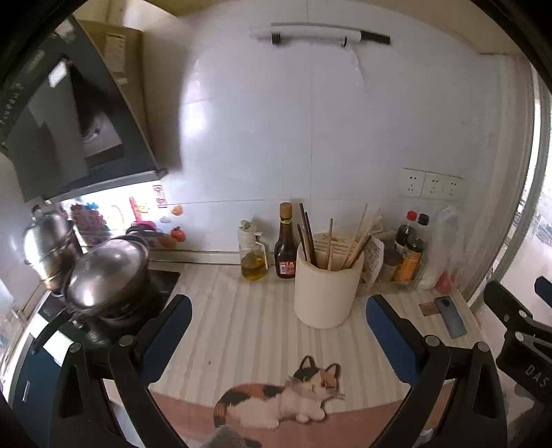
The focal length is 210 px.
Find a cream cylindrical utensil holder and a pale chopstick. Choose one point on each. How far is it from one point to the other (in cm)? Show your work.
Cream cylindrical utensil holder: pixel (324, 294), depth ≈ 41.6 cm
Pale chopstick: pixel (330, 218), depth ≈ 60.2 cm
Gap across the image ≈ 17.9 cm
Depth gap = 60.2 − 41.6 = 18.6 cm
Total distance = √(gap across the image² + depth gap²) = √(17.9² + 18.6²) = 25.8 cm
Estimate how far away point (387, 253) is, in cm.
54.4
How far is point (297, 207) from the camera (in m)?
0.589
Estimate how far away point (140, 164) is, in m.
0.425
